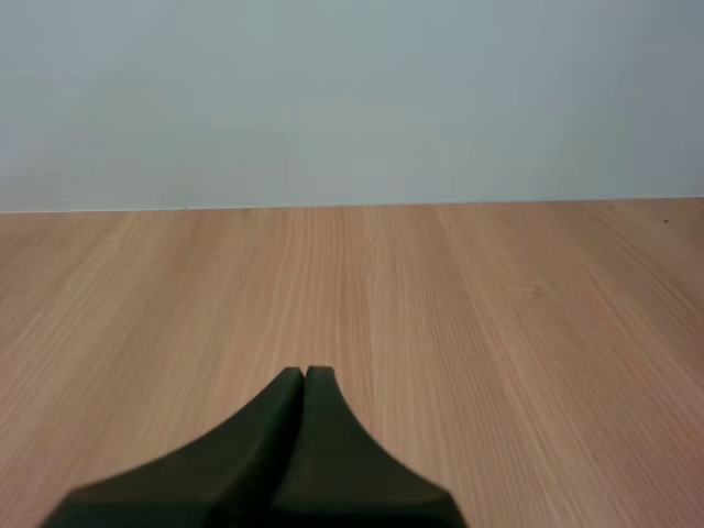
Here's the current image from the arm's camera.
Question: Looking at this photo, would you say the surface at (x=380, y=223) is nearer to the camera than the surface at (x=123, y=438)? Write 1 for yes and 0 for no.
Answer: 0

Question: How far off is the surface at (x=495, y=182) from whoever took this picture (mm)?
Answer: 469 millimetres.

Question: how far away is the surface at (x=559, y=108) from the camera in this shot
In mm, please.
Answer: 425 millimetres.

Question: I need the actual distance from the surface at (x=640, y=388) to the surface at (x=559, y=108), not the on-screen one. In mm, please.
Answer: 286 millimetres.

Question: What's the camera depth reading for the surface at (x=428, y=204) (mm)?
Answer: 479 millimetres.

